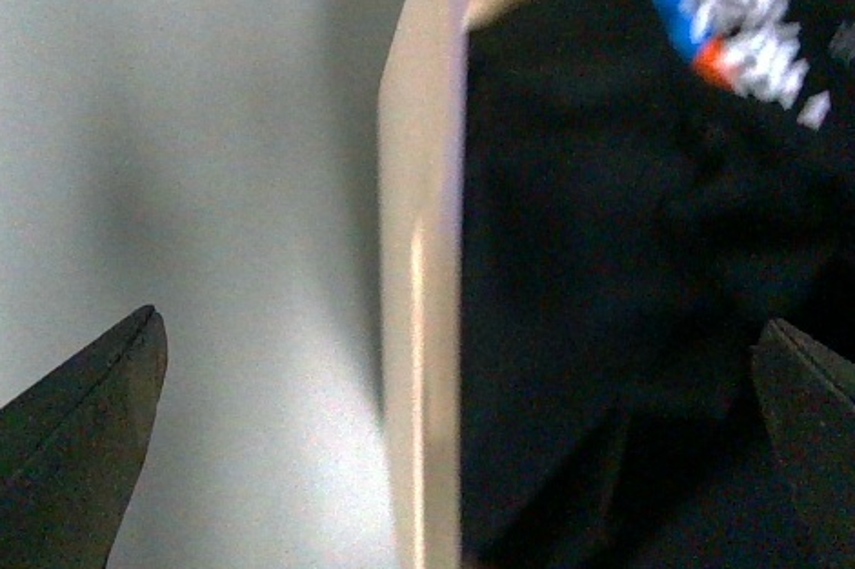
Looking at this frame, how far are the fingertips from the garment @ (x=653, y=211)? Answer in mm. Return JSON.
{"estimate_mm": 185}

